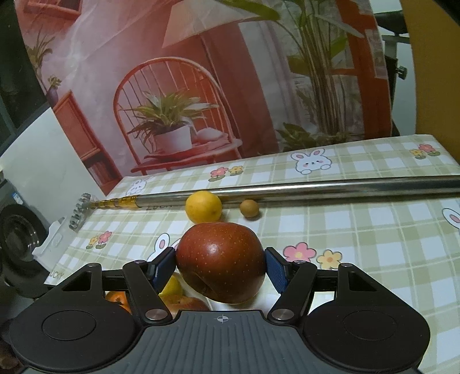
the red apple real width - 5.3 centimeters
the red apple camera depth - 11.0 centimeters
